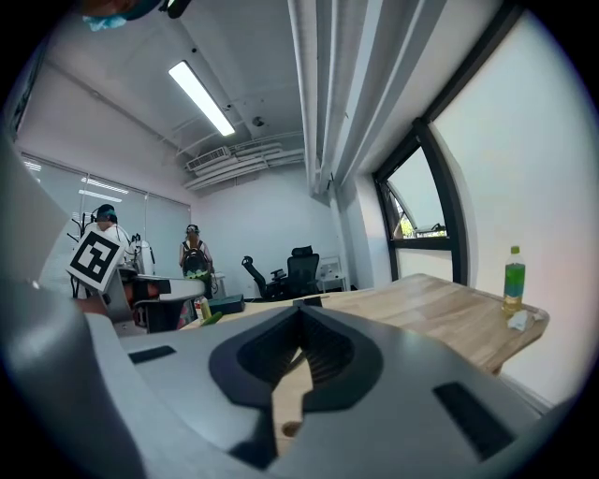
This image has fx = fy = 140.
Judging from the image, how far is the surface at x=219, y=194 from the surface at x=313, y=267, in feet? Roughly 8.4 ft.
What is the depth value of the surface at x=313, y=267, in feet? Roughly 6.2 ft.
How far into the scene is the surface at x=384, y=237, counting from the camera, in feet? Roughly 4.8 ft.
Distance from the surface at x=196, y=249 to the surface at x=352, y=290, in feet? Roughly 8.2 ft.
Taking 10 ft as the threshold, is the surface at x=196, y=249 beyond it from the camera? No.
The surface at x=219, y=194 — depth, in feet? Roughly 9.3 ft.
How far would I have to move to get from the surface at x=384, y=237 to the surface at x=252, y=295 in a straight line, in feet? Roughly 8.3 ft.
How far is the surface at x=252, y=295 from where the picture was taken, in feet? Roughly 8.7 ft.
